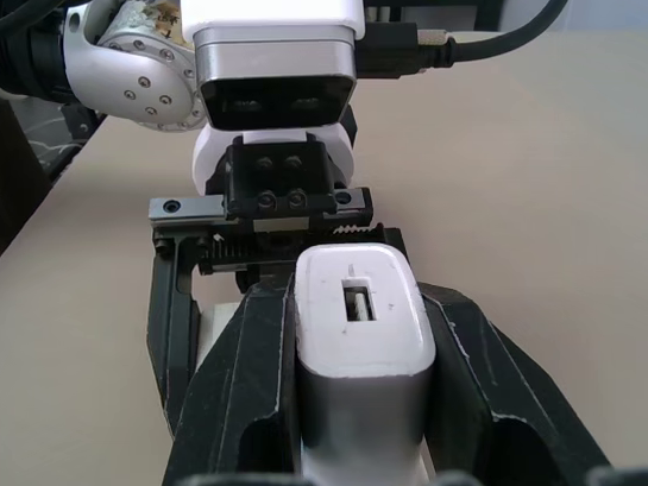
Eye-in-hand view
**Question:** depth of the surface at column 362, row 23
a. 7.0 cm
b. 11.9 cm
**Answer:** b

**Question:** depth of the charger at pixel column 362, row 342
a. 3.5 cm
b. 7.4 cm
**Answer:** b

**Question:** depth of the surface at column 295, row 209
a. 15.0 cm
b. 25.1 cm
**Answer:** a

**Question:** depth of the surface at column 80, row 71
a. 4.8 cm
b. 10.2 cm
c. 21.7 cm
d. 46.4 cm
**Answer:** c

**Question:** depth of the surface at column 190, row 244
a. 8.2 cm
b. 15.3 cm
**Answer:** b

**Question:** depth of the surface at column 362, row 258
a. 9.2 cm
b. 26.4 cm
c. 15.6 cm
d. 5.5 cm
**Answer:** a

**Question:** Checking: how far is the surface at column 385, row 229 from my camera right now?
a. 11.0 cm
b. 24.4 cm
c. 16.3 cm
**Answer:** c

